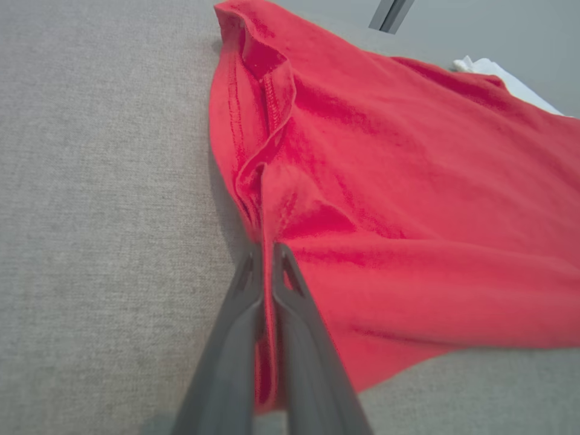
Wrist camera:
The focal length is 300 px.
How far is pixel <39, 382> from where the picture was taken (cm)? 9.3 cm
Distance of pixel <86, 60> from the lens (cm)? 17.9 cm
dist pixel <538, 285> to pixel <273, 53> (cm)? 21.4 cm
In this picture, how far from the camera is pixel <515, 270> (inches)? 6.8 in
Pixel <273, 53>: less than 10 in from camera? yes
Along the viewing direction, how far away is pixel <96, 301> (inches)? 4.3 in
